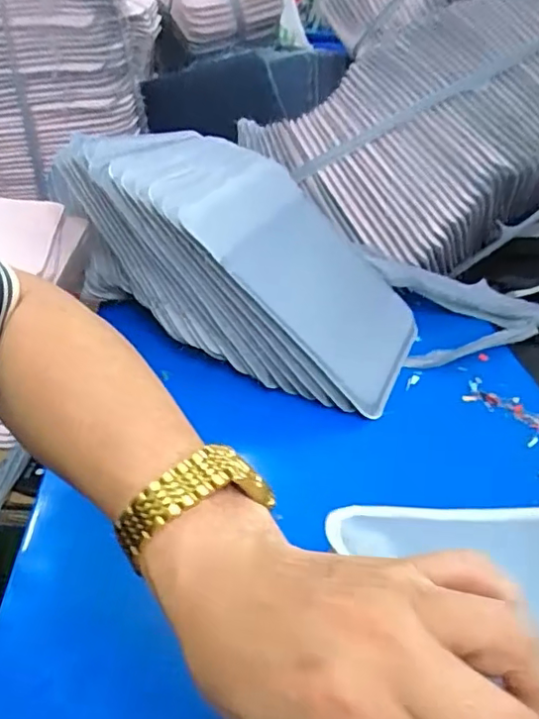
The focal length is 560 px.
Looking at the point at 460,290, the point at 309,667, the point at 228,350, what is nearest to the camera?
the point at 309,667

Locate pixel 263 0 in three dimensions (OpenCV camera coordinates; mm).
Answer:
(-14, -803, 1262)

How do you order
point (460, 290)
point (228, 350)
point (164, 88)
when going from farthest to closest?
point (164, 88) → point (460, 290) → point (228, 350)

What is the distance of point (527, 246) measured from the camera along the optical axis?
35.36 inches

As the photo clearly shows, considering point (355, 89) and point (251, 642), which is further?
point (355, 89)

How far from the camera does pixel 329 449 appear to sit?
2.142 feet

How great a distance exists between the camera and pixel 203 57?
1298 mm

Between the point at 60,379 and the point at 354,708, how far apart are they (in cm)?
20.7

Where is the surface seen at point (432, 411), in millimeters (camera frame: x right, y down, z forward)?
(189, 60, 656)

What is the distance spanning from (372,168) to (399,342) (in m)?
0.27

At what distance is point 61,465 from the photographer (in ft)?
0.94

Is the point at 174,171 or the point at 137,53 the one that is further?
the point at 137,53

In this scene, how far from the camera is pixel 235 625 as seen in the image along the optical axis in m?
0.20

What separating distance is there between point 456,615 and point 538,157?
77.6 cm

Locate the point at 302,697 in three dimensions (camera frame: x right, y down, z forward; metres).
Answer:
(0.010, 0.101, 0.168)

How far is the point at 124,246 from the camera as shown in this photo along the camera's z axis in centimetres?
70.3

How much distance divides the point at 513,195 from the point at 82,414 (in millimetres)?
763

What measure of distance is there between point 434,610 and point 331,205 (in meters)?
0.73

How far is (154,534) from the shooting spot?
236 millimetres

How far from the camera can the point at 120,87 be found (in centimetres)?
95.9

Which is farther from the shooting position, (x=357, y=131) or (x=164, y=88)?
(x=164, y=88)

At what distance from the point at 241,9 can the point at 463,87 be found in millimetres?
728

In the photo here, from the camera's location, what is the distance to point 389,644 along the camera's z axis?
0.563 ft
